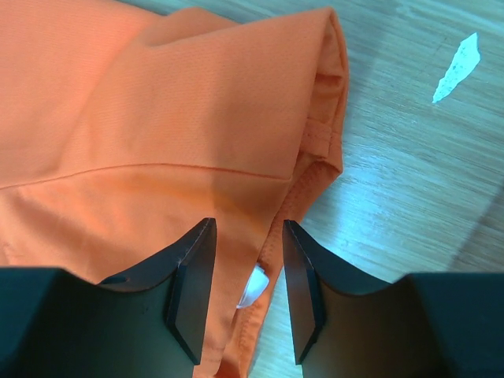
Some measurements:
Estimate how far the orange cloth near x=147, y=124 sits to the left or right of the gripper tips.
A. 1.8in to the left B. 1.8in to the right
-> A. 1.8in to the left
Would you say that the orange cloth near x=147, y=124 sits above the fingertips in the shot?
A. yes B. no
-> A. yes
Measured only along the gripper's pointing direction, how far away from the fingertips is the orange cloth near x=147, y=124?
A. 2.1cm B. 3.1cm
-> B. 3.1cm
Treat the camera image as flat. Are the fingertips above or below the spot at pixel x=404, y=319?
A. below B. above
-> B. above
